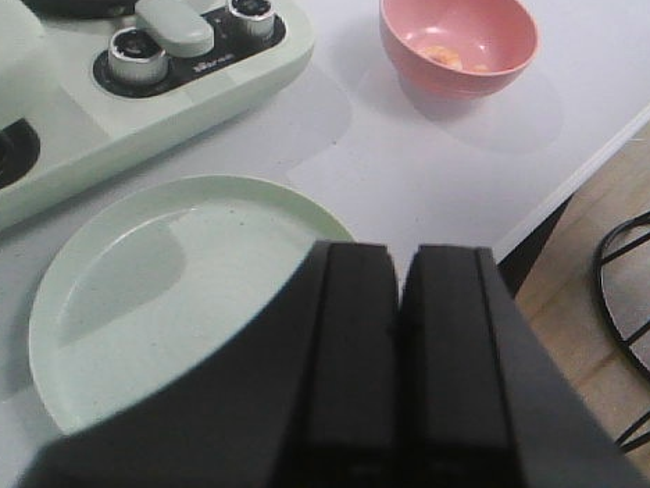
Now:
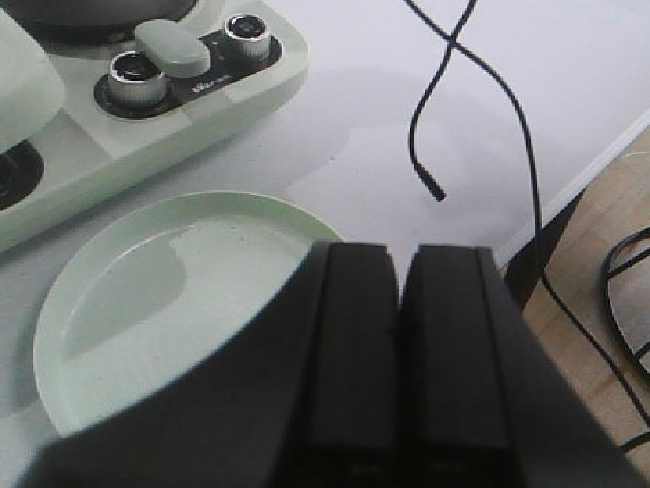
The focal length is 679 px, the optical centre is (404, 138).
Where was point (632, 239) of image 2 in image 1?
[626, 227]
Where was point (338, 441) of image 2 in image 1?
on the gripper
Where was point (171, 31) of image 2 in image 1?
[173, 7]
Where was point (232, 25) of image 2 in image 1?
[236, 2]
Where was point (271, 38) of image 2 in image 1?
[275, 17]
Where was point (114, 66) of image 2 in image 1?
[114, 42]
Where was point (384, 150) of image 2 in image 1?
[387, 135]
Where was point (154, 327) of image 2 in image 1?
[152, 312]
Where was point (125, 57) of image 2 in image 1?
[125, 34]
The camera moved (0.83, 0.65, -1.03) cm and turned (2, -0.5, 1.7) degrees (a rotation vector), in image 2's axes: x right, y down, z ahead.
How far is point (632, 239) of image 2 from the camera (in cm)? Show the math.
Same point in image 1: (626, 227)
Lens distortion: small
Without the rotation = (626, 227) rotated by (-2, 0.5, -1.7) degrees = (637, 245)
Shift in y = 245 - 239 = 6 px, too small to triangulate
Depth by eye ≈ 160.2 cm
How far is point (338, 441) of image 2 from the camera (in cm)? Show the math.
Same point in image 1: it moves with the camera, so can't triangulate
Depth by eye ≈ 7.0 cm
